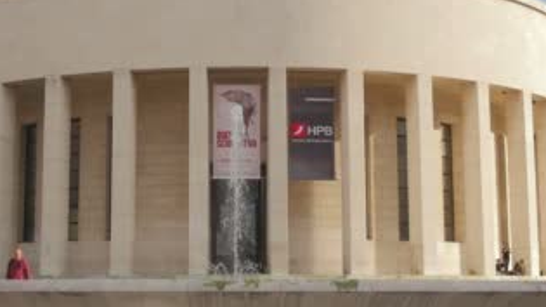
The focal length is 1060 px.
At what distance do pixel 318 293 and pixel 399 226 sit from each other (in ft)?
35.5

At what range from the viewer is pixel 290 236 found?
24.8m

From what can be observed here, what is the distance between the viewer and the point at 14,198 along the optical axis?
84.9 feet

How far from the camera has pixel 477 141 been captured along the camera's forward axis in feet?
83.5

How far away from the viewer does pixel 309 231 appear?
25.0 meters

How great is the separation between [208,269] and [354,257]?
3194mm

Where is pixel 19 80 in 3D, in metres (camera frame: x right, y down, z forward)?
(-6.00, -1.72, 24.83)

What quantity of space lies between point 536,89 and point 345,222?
7051 millimetres

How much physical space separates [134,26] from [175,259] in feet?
17.7

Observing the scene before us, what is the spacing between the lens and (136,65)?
23.6 metres

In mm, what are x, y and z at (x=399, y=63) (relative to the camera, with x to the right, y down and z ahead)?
(2890, -2064, 24371)

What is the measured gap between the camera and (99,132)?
1026 inches

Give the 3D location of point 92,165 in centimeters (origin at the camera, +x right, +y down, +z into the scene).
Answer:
(-445, 30, 2599)

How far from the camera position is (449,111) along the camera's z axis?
92.9 feet

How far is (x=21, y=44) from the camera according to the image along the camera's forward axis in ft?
81.8

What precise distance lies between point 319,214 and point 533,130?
23.8ft

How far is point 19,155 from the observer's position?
2745cm

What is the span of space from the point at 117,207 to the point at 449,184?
9.43 metres
